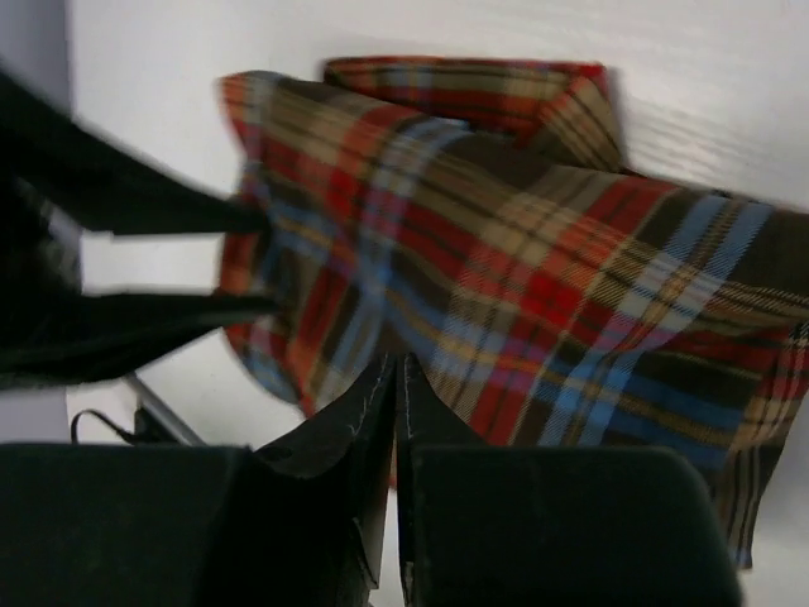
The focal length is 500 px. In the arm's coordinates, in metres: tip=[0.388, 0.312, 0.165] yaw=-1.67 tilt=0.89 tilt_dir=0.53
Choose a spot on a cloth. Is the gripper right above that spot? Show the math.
Cloth: at (577, 302)
Going straight down, the gripper lands at: (479, 330)
Offset right in the picture ≈ 0.036 m
Offset up in the picture ≈ 0.015 m
Picture right, in the arm's axes = (cos(yaw), sin(yaw)) = (cos(-1.67), sin(-1.67)) = (-0.099, -0.995)
Picture up, in the arm's axes = (-sin(yaw), cos(yaw)) = (0.995, -0.099)
Move = offset right × picture right + offset up × picture up = 0.036 × (-0.099, -0.995) + 0.015 × (0.995, -0.099) = (0.011, -0.037) m
Goal = tip + move = (0.388, 0.312) + (0.011, -0.037) = (0.399, 0.275) m
Length of the move = √(0.011² + (-0.037)²) = 0.039 m
Lined up (within 0.02 m)? 0.039 ≥ 0.02, so no
